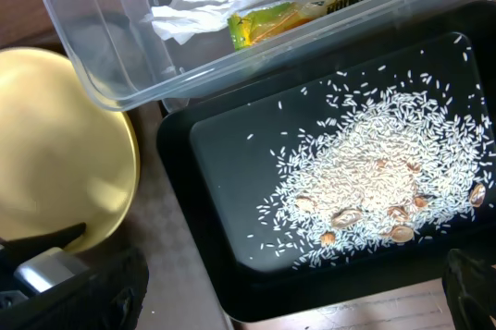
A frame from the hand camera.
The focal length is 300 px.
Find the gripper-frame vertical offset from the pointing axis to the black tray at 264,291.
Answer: 15.8 cm down
